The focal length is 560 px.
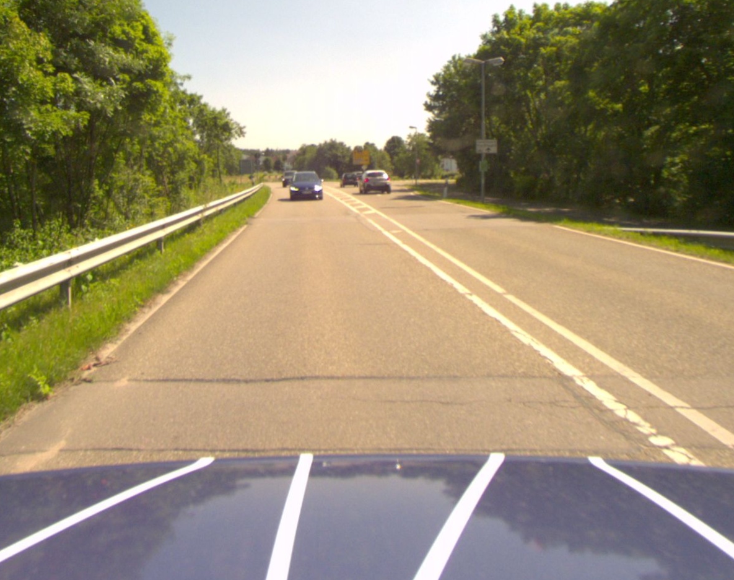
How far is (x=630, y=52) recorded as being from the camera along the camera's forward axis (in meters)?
17.1

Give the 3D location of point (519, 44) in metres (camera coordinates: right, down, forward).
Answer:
(7.92, -12.77, 28.59)

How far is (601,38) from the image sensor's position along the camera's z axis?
18.5 metres

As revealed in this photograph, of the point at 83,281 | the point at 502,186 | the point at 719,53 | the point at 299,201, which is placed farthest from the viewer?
the point at 502,186

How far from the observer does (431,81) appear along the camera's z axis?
40936 mm

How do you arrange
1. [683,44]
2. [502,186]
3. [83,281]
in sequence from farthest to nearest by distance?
[502,186]
[683,44]
[83,281]

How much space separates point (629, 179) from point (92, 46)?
2237 centimetres

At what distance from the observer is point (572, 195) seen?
2778 centimetres

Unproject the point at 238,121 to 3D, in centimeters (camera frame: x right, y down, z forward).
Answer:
(-1420, -1827, 5839)

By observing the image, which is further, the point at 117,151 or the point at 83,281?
the point at 117,151

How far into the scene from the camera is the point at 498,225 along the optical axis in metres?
14.8

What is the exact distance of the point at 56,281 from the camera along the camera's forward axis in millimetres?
5637

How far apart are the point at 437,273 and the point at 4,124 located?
8.54 meters

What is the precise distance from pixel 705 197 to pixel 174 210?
1960 centimetres

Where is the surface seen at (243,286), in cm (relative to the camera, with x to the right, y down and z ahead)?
(-180, -5, 812)

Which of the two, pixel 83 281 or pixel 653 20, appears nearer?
pixel 83 281

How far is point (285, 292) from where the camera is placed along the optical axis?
777 centimetres

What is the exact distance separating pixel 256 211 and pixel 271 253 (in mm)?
10494

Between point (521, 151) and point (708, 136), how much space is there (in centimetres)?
2124

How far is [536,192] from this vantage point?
33115 millimetres

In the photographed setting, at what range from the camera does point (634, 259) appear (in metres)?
9.67

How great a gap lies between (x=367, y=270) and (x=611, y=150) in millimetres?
18199

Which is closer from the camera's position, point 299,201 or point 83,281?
point 83,281
